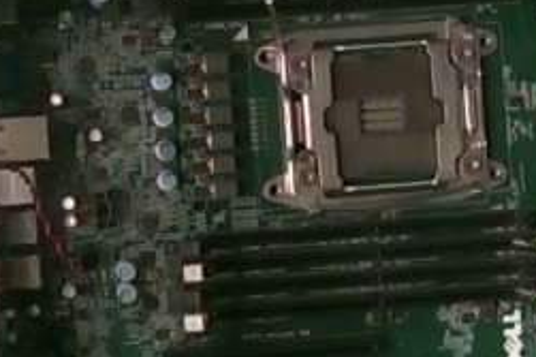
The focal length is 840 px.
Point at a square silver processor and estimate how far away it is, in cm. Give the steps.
Position in the image: (381, 97)
Opposite edges: (284, 122), (482, 109)
Size in the image = sqrt((482 - 284)**2 + (122 - 109)**2) = 198 px
Physical size ~ 8.3 cm
Distance from the camera = focal length * physical size / size in the image = 840 * 8.3 / 198 = 35.2 cm
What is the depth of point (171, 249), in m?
0.353
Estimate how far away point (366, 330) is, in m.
0.355
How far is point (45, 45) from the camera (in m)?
0.354
